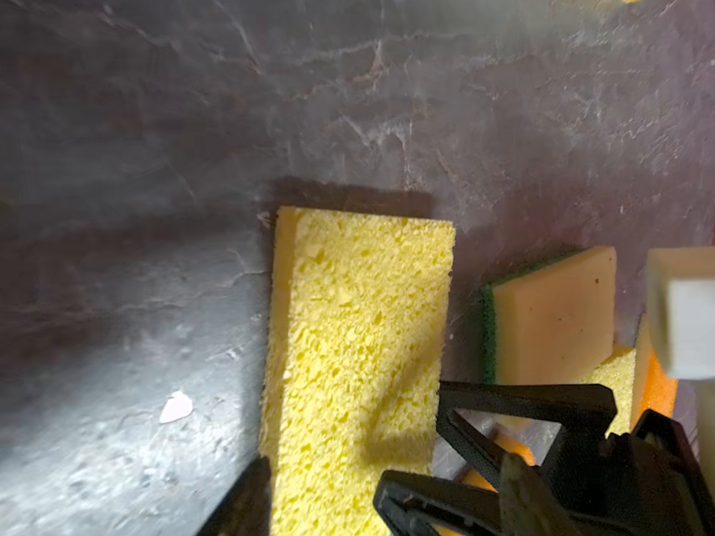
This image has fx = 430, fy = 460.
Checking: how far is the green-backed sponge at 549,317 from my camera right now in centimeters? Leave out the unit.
23.0
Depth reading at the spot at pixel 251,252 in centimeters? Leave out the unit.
14.5
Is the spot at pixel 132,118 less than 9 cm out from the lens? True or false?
False
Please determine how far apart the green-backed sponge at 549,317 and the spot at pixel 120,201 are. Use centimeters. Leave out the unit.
20.4
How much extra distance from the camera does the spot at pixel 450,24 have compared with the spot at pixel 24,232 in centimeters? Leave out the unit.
7.5
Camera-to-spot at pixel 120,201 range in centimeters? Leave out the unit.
12.0
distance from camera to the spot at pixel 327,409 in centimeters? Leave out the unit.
15.4
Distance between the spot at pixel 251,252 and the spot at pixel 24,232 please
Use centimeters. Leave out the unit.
5.8
